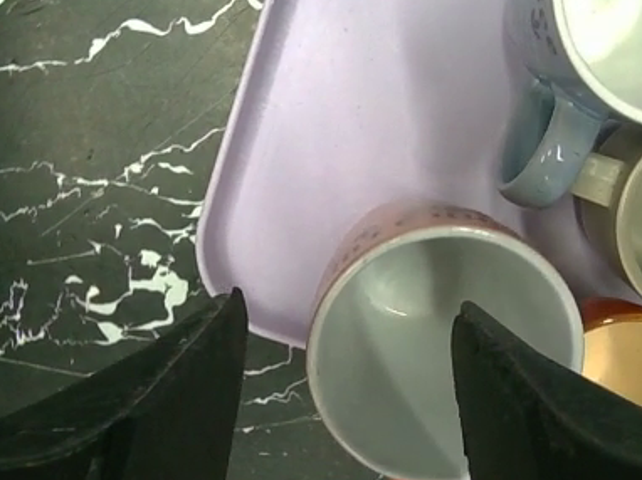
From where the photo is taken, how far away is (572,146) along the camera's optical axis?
0.538ft

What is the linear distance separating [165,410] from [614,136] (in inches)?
6.45

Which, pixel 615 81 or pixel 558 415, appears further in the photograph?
pixel 615 81

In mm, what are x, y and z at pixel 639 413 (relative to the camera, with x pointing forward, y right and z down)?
(83, 41, 23)

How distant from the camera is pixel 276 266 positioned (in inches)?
9.70

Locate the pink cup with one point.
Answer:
[442,356]

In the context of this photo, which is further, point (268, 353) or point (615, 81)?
point (268, 353)

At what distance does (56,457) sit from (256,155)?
0.18 m

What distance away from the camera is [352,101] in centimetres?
23.1

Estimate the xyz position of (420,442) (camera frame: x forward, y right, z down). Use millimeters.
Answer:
(176, 27, 54)

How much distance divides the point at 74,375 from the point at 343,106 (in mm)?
148

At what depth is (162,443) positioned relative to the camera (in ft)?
0.31

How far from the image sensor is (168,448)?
3.84 inches

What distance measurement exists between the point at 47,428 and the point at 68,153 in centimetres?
18.2

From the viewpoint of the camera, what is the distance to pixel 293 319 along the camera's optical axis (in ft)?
0.82

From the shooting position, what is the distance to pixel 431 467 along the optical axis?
16.9cm

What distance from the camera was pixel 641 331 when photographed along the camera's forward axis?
0.631 ft

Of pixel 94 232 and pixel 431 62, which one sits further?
pixel 94 232
